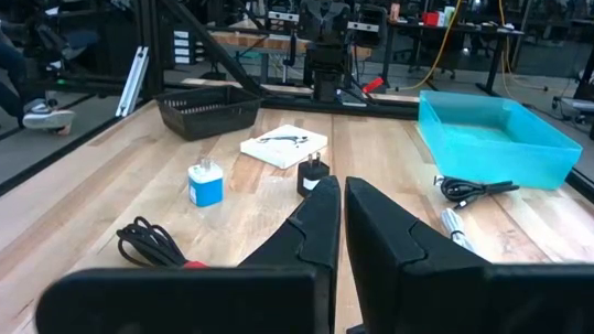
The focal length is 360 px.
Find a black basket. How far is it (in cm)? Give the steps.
Location: (212, 111)
Opposite edges: (163, 119), (259, 104)
Size in the image = √((259 − 163)² + (119 − 104)²) = 97 px
True size ≈ 16.1 cm
Depth = focal length × true size / size in the image = 360 × 16.1 / 97 = 59.8 cm
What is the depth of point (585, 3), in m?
3.965
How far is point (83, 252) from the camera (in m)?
0.321
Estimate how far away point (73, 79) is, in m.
0.862
